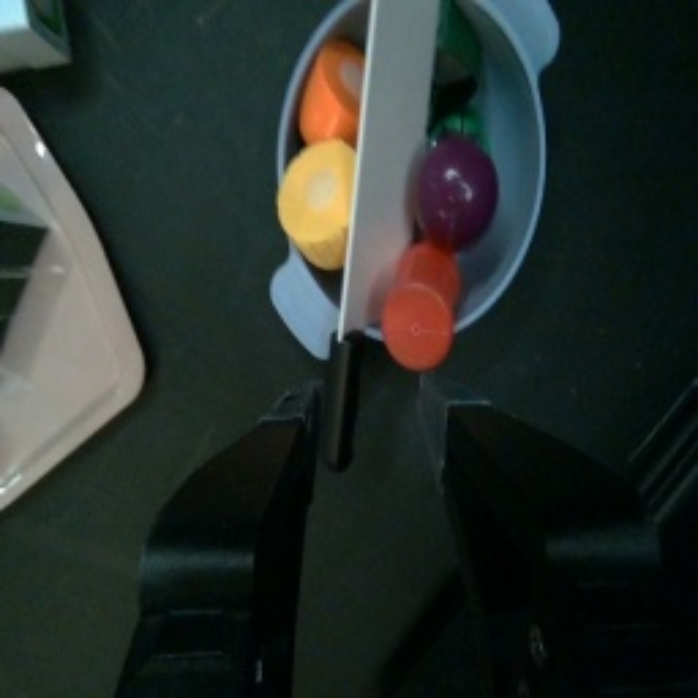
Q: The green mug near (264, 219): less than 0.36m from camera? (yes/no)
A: Not in frame.
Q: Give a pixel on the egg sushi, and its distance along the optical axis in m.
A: Not found.
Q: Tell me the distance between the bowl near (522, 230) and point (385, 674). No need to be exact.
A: ~0.21m.
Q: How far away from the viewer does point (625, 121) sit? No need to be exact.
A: ~0.23m.
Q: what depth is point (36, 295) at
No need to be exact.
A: ~0.24m.
